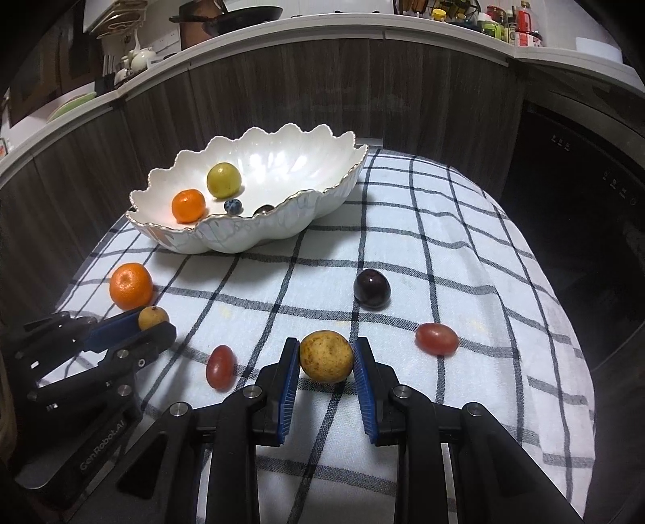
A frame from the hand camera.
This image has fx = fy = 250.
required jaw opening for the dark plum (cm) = 2.6
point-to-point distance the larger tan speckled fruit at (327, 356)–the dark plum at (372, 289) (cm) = 7.2
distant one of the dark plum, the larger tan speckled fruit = dark plum
